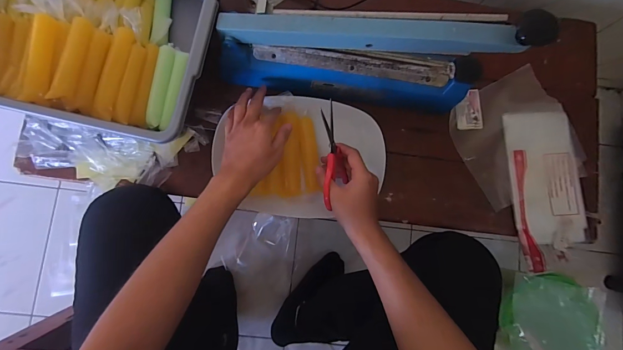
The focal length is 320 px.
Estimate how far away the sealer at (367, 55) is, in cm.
44.4
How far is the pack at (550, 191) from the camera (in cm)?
54.5
